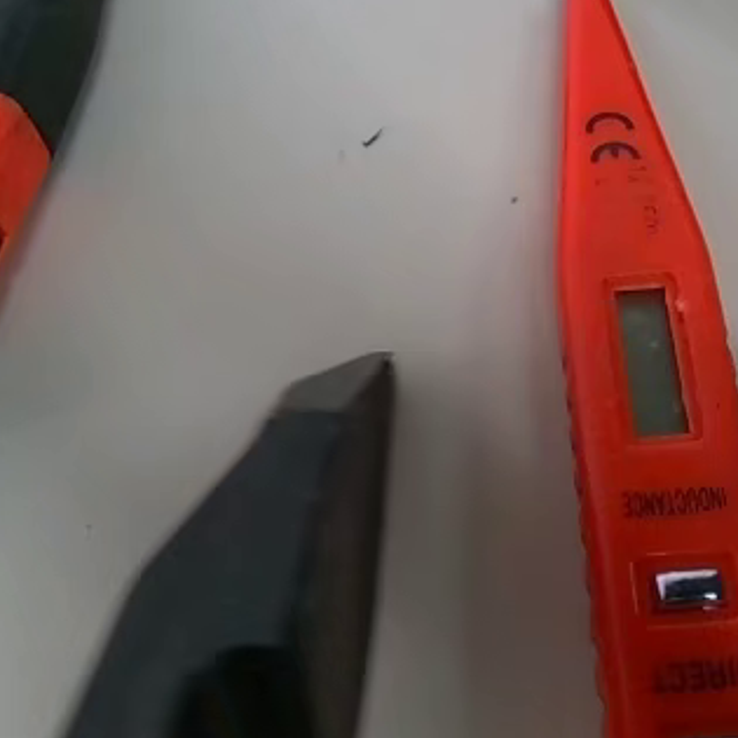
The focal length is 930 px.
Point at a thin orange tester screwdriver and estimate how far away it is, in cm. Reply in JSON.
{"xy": [706, 722], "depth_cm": 7.5}
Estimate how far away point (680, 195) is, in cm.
9.7
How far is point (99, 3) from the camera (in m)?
0.120
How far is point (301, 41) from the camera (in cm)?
11.7
